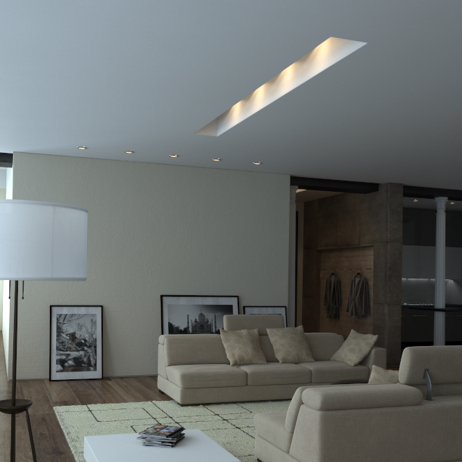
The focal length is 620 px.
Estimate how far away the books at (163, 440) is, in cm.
451.0
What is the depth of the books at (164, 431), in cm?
451.8
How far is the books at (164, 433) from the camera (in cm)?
451.1
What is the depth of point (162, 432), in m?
4.51
